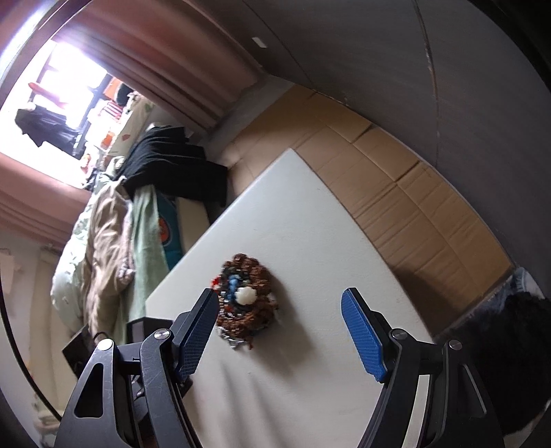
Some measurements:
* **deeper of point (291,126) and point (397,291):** Point (291,126).
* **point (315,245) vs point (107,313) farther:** Point (107,313).
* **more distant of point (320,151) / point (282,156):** Point (320,151).
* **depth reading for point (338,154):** 746 millimeters.
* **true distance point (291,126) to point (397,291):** 994 millimeters.
